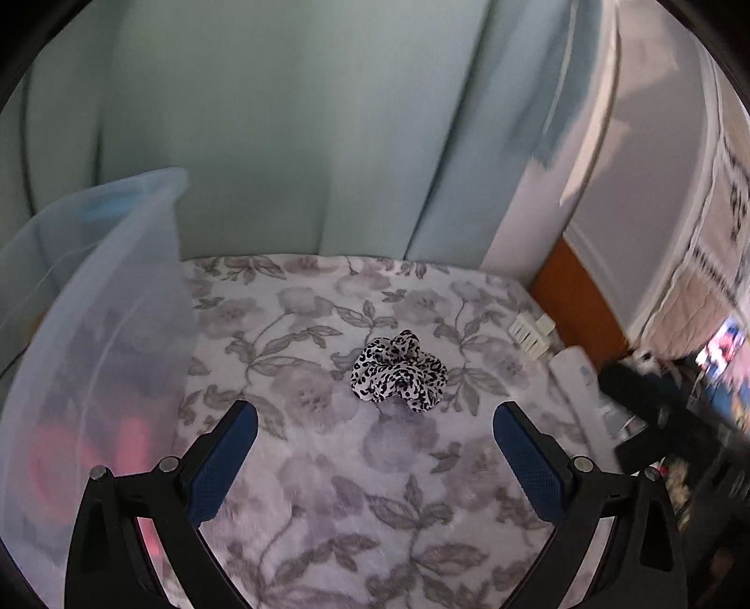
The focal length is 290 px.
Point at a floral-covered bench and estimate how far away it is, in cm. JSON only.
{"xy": [328, 491], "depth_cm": 18.0}
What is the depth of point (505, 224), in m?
0.367
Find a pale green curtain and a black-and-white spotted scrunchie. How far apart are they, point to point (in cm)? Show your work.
Pale green curtain: at (291, 131), depth ≈ 22.1 cm
Black-and-white spotted scrunchie: at (398, 378), depth ≈ 21.1 cm
Gap in the image plane ≈ 23.8 cm
Depth gap = 22.1 − 21.1 = 1.0 cm
Distance = √(gap in the image plane² + depth gap²) = √(23.8² + 1.0²) = 23.8 cm
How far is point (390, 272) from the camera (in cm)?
36.4
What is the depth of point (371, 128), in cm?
22.3
